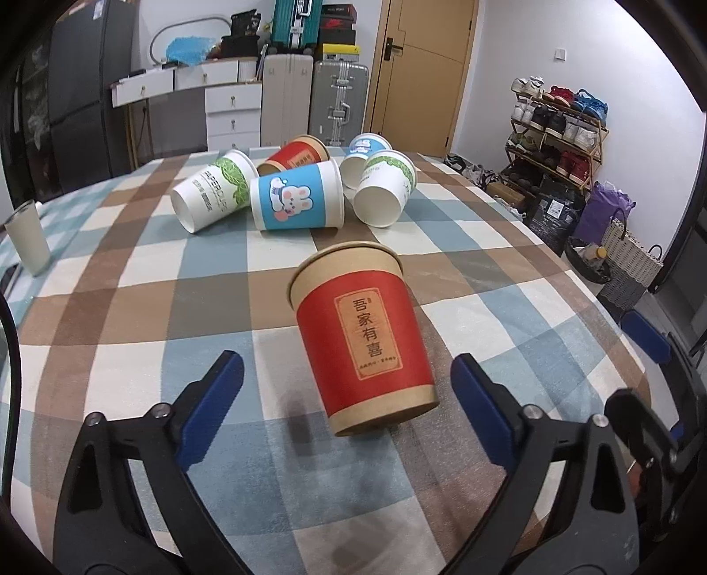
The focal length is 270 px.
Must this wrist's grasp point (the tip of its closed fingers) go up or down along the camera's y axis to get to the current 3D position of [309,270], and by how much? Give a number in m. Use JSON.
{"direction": "up", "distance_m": 0.041}

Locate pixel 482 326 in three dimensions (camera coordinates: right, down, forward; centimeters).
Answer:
(12.2, 4.0, 22.1)

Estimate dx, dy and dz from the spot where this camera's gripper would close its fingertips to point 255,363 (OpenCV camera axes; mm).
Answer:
(-59, 18, 35)

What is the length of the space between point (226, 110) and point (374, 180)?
159.9 cm

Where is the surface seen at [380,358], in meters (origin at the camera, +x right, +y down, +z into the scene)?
(0.015, 0.033, 0.114)

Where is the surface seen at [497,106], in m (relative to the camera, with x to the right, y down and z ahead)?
(1.582, -1.839, 2.091)

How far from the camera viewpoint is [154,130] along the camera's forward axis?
1.51 m

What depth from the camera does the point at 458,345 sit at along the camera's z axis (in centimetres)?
20.5

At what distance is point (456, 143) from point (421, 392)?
11.076 feet

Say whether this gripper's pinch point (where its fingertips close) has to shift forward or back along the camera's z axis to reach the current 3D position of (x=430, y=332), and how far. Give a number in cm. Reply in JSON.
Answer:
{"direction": "forward", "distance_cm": 8.3}

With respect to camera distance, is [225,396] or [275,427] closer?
[225,396]

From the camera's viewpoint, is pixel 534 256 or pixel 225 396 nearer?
pixel 225 396

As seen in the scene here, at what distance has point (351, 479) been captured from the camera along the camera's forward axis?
0.388 ft

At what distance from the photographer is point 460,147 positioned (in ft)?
8.99

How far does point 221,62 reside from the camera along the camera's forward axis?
110.7 cm

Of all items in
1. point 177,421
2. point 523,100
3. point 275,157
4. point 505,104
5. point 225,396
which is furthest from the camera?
point 505,104

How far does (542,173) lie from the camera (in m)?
1.60

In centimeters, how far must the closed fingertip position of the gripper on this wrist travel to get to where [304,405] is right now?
4.9

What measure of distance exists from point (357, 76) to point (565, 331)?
1830mm

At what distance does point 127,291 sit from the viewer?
0.629ft

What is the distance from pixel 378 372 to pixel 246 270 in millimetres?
165

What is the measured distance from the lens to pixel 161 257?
0.23 m

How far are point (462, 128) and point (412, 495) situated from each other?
3440mm

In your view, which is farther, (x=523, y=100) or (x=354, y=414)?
(x=523, y=100)

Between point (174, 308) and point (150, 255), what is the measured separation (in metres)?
0.09

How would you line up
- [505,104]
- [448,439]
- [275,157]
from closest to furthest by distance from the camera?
[448,439] → [275,157] → [505,104]

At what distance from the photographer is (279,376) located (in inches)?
6.35
